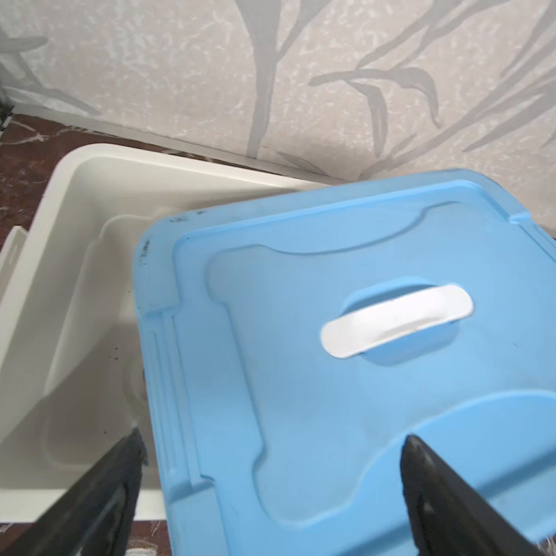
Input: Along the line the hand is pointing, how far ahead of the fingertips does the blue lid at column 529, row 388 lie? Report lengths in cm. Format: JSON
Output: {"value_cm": 8.0}
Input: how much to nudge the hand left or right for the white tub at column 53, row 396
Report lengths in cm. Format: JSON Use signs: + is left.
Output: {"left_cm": 16.1}
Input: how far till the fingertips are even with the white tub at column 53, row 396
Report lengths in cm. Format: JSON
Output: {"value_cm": 11.3}
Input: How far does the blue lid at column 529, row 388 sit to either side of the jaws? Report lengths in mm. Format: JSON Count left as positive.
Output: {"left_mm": -162}
